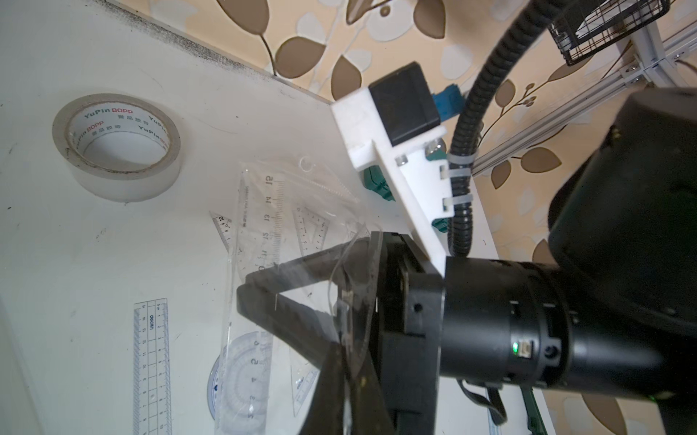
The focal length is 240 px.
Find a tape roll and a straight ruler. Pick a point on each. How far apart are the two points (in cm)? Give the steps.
Tape roll: pixel (119, 178), depth ~ 23.2 cm
Straight ruler: pixel (151, 332), depth ~ 23.8 cm
Offset in the image plane ~ 14.3 cm
Depth offset = 23.8 - 23.2 = 0.6 cm
Distance = sqrt(offset in the image plane**2 + depth offset**2) = sqrt(14.3**2 + 0.6**2) = 14.3 cm
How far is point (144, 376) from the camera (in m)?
0.224
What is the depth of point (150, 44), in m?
0.350
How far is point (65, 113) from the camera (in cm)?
22.6
